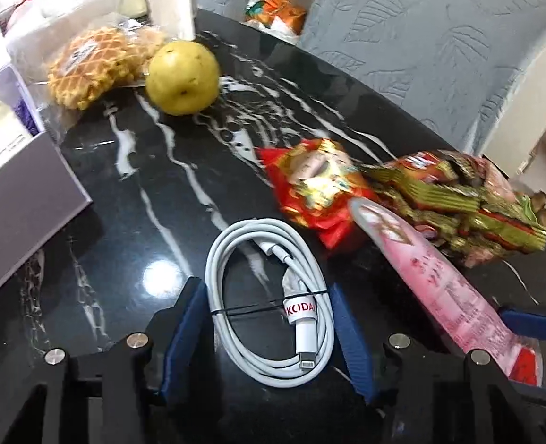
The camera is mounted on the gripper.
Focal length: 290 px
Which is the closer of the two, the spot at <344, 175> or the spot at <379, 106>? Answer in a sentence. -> It's the spot at <344, 175>.
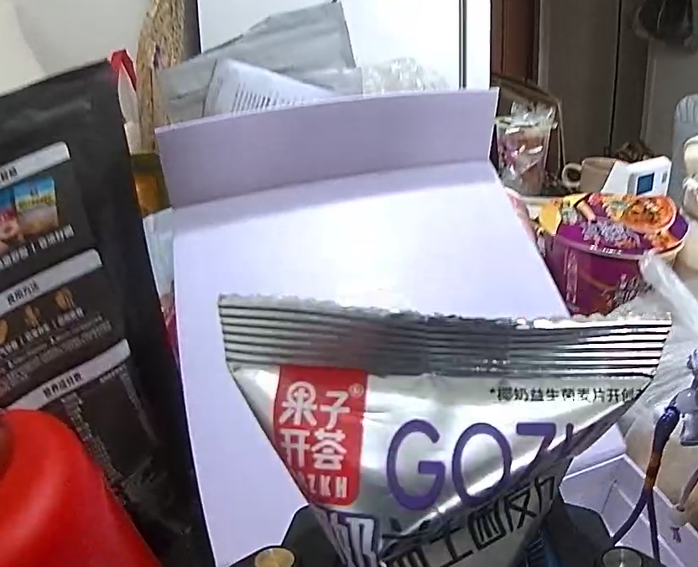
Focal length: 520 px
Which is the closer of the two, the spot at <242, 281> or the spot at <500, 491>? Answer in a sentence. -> It's the spot at <500, 491>.
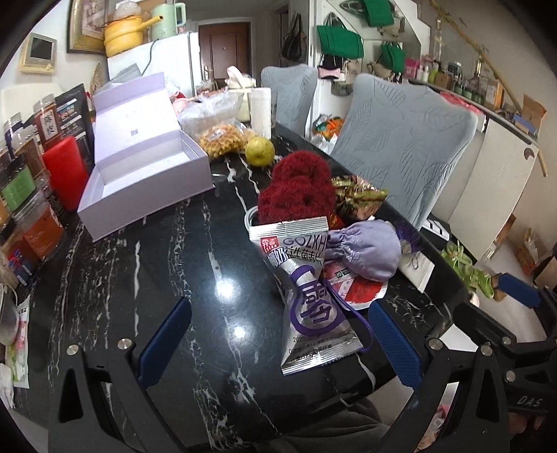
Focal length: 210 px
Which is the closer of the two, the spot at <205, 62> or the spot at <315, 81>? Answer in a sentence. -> It's the spot at <315, 81>.
